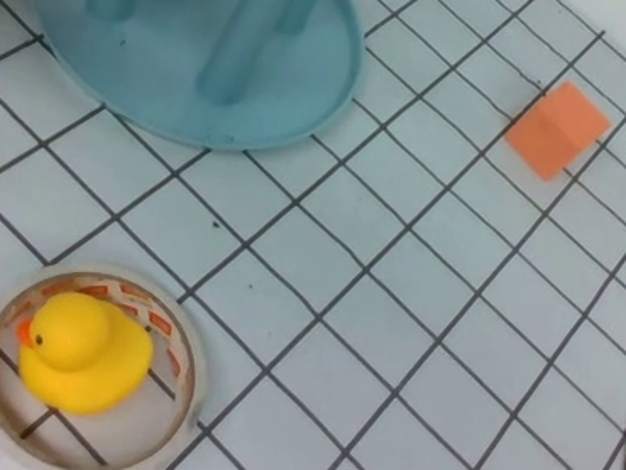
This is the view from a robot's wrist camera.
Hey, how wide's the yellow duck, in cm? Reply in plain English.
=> The yellow duck measures 4.5 cm across.
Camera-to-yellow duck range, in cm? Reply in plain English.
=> The estimated depth of the yellow duck from the camera is 37.5 cm.
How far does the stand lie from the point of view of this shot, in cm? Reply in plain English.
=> The scene depth at the stand is 53.4 cm.
